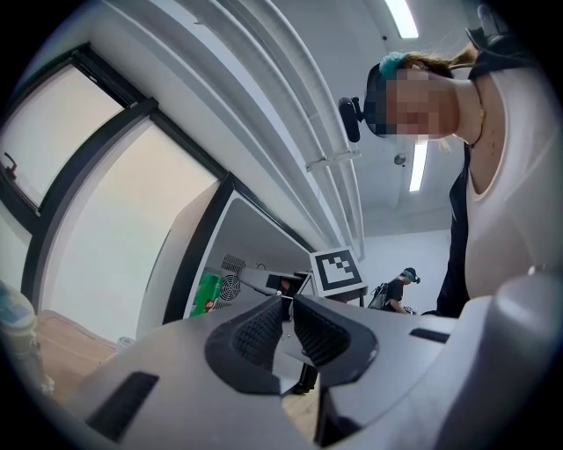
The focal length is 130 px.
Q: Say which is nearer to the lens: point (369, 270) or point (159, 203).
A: point (159, 203)
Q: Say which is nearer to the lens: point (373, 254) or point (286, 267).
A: point (286, 267)
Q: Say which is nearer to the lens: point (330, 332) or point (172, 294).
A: point (330, 332)
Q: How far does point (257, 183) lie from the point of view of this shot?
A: about 100.7 centimetres
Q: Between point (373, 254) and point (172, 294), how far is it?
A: about 330.5 centimetres
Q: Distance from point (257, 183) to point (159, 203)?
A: about 68.4 centimetres
